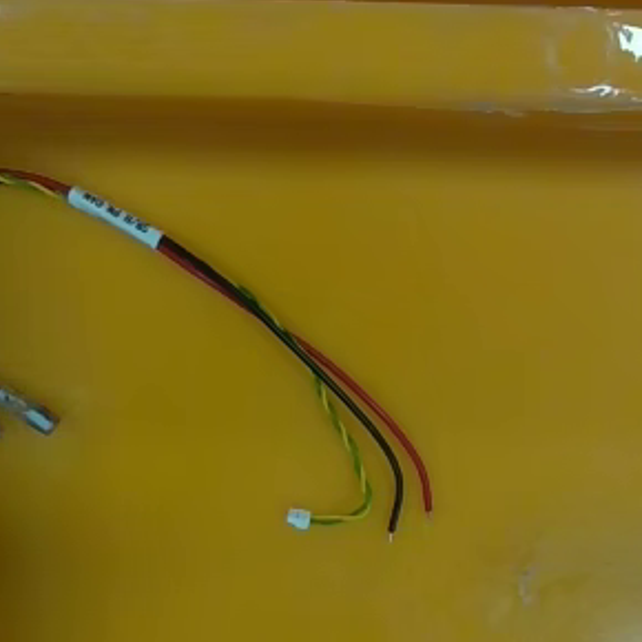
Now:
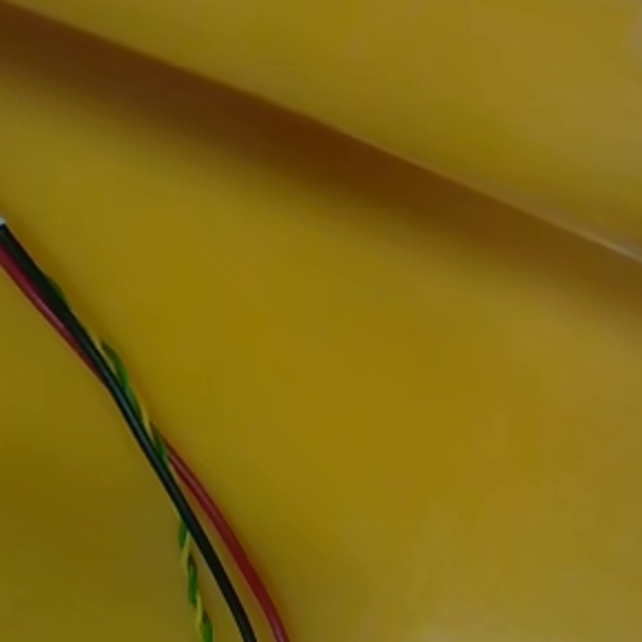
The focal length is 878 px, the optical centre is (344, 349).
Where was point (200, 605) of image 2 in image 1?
[344, 430]
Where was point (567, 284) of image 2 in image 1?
[493, 159]
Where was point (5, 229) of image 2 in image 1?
[165, 237]
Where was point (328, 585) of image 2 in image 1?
[417, 392]
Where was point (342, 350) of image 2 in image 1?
[376, 243]
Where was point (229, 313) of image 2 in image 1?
[304, 243]
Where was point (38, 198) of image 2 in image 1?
[178, 213]
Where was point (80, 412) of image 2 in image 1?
[238, 331]
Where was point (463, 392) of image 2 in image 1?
[456, 244]
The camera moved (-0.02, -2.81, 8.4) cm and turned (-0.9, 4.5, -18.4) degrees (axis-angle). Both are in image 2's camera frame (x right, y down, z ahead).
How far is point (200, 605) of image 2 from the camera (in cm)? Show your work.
Match in image 1: (344, 430)
Lens distortion: small
Corrected for the turn = (344, 430) rotated by (0.9, -4.5, 18.4) degrees = (253, 401)
Parallax in y = 401 − 605 = -204 px
Pixels from centre = 401 − 349 = 52 px
Depth = (focal length × move down − pixels from centre × move ahead) / parallax = (878 × (-2.81) − 52 × 8.4) / (-204) = (-2467.18 − 436.8) / (-204) = -2903.98 / (-204) = 14.2 cm
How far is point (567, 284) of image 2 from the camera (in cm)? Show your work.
Match in image 1: (493, 159)
Lens distortion: small
Corrected for the turn = (493, 159) rotated by (0.9, -4.5, 18.4) degrees = (478, 193)
Parallax in y = 193 − 284 = -91 px
Pixels from centre = 193 − 349 = -156 px
Depth = (focal length × move down − pixels from centre × move ahead) / parallax = (878 × (-2.81) − (-156) × 8.4) / (-91) = (-2467.18 − (-1310.4)) / (-91) = -1156.78 / (-91) = 12.7 cm
